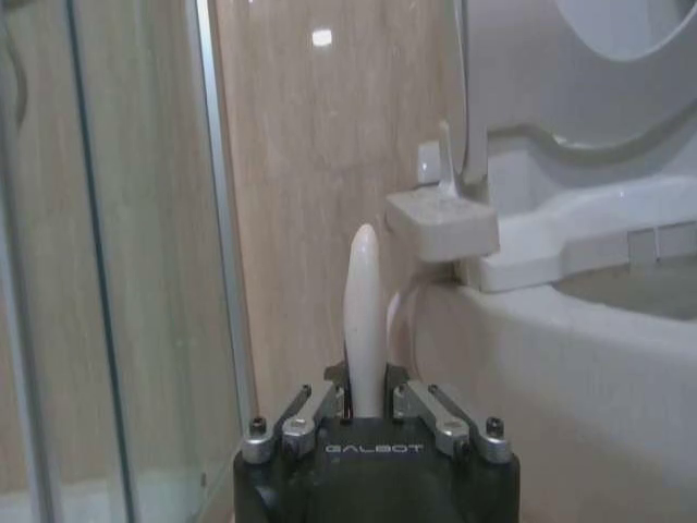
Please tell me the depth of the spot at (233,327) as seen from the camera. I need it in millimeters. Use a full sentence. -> From where the picture was taken, the spot at (233,327) is about 703 mm away.
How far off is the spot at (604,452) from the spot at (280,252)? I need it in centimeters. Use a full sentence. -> The vector from the spot at (280,252) to the spot at (604,452) has a length of 61.2 cm.
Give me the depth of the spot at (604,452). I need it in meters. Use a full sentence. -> The camera sees the spot at (604,452) at a depth of 0.242 m.
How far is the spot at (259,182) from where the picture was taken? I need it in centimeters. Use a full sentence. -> From where the picture was taken, the spot at (259,182) is about 75.2 cm away.
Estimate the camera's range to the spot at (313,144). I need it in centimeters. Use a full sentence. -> The spot at (313,144) appears at a camera distance of 75.9 cm.
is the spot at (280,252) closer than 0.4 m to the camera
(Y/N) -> N
